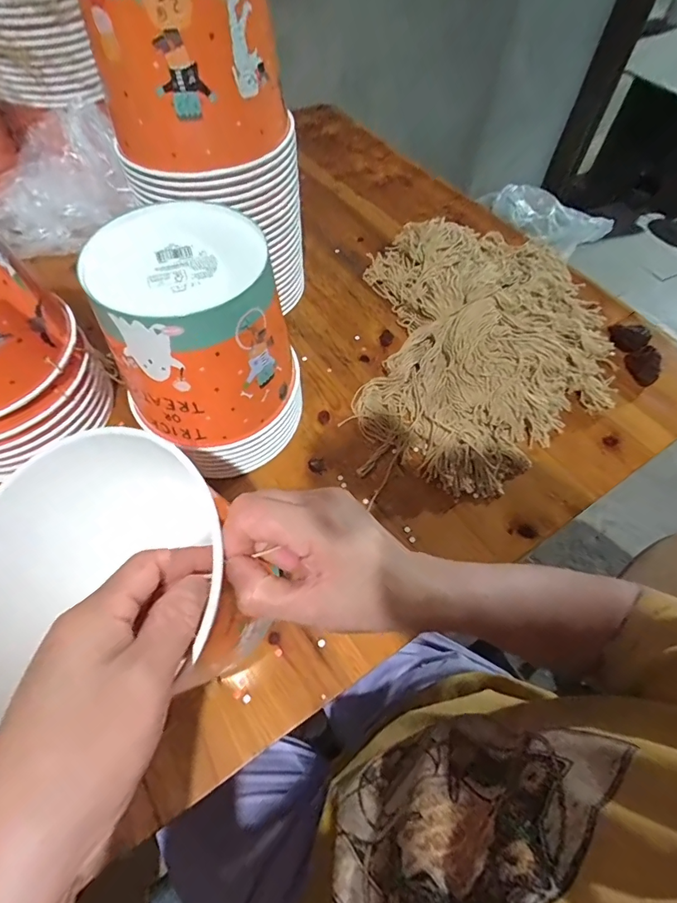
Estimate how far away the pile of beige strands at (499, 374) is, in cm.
48.7
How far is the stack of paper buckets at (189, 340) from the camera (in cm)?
37.9
